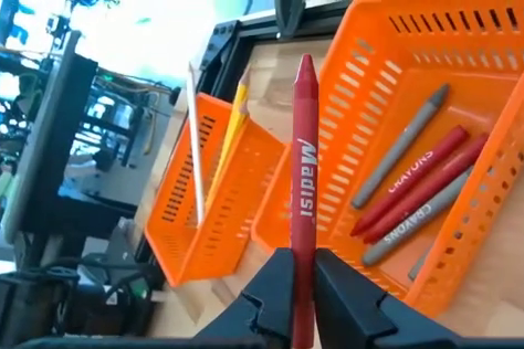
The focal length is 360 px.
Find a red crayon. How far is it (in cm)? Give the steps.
Position in the image: (436, 155)
Edge pixels: (351, 233), (464, 129)
Size in pixels = sqrt((464 - 351)^2 + (233 - 129)^2) = 154 px
Actual size ≈ 8.6 cm
Depth = focal length * actual size / size in pixels = 360 * 8.6 / 154 = 20.1 cm
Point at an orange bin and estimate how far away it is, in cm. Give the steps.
Position in the image: (488, 45)
Edge pixels: (325, 61), (521, 168)
Size in pixels = sqrt((521 - 325)^2 + (168 - 61)^2) = 223 px
Actual size ≈ 11.5 cm
Depth = focal length * actual size / size in pixels = 360 * 11.5 / 223 = 18.6 cm
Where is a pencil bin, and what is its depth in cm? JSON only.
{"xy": [198, 250], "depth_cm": 28.4}
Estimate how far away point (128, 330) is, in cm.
42.7
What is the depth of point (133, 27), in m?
3.249
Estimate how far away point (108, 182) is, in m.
3.745
